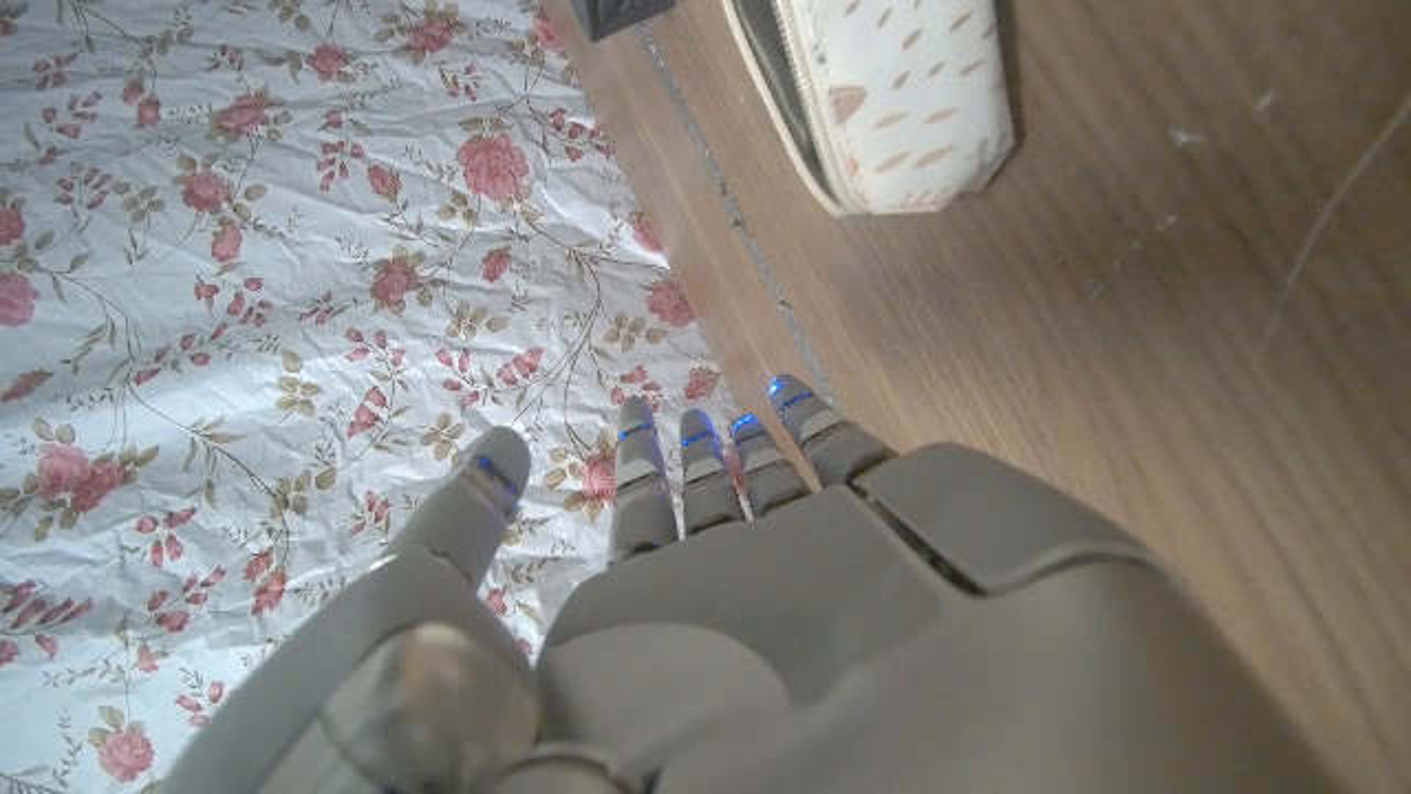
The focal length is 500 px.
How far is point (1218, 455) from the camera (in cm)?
11.9
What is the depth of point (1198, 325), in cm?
11.1
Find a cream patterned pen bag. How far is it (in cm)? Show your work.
Position in the image: (878, 69)
Opposite edges: (770, 106), (1008, 106)
Size in the image = 1008 − 770 = 238 px
Real size ≈ 6.5 cm
Depth = focal length × real size / size in the image = 500 × 6.5 / 238 = 13.7 cm
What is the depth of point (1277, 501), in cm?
11.2
